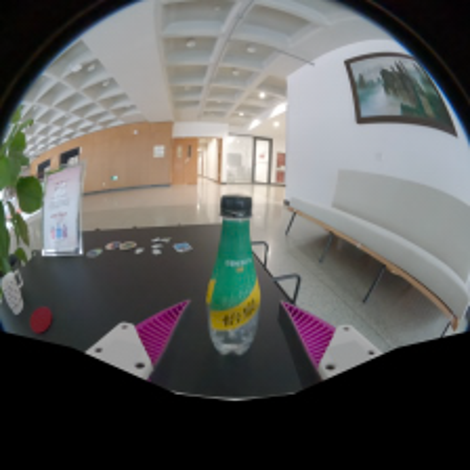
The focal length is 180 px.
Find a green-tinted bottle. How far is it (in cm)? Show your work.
Location: (233, 296)
Endpoints: (212, 274), (254, 274)
Span in pixels = 254 - 212 = 42 px
Real span ~ 4.3 cm
Depth = focal length * real span / span in pixels = 180 * 4.3 / 42 = 18.4 cm
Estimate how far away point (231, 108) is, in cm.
519.9
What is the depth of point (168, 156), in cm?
664.6
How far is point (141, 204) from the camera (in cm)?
393.1
